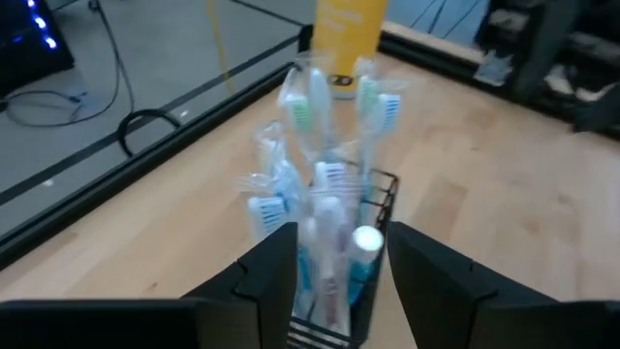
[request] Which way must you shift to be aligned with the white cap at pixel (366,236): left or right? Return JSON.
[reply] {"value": "right"}
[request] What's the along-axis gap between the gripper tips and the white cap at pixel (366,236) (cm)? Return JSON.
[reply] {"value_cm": 11.3}
